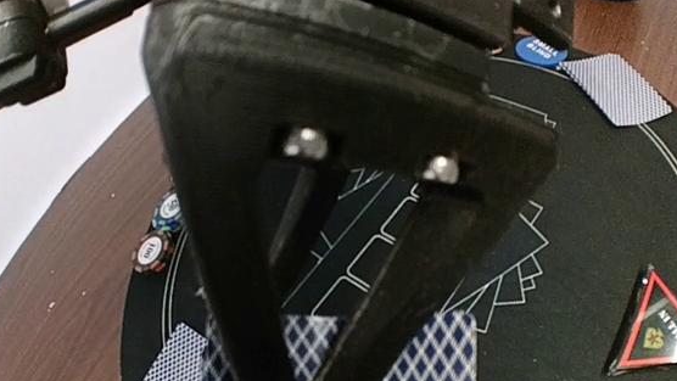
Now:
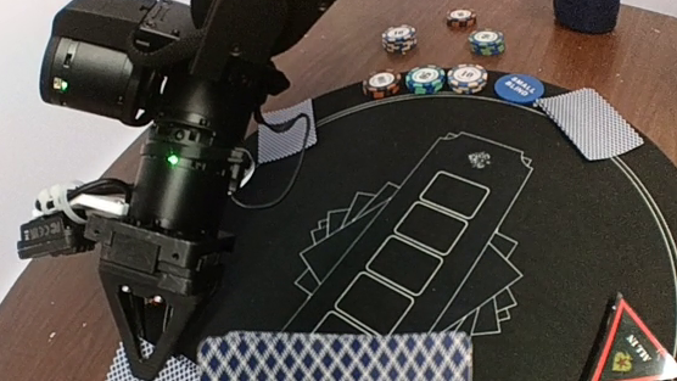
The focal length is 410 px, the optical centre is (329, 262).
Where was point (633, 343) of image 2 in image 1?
[665, 319]
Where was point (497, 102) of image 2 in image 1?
[519, 64]
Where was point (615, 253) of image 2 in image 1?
[645, 223]
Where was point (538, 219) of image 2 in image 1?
[564, 184]
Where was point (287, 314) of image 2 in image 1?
[296, 279]
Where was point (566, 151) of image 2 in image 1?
[592, 116]
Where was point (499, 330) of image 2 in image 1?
[524, 300]
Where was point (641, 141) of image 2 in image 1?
[669, 110]
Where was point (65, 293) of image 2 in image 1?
[65, 262]
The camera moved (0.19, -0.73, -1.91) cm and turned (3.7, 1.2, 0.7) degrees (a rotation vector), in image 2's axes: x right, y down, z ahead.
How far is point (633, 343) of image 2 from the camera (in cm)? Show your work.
In image 1: (665, 319)
Lens distortion: too large to triangulate
Depth by eye ≈ 18.7 cm
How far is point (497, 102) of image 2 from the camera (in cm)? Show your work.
In image 1: (519, 64)
Lens distortion: too large to triangulate
Depth by eye ≈ 34.0 cm
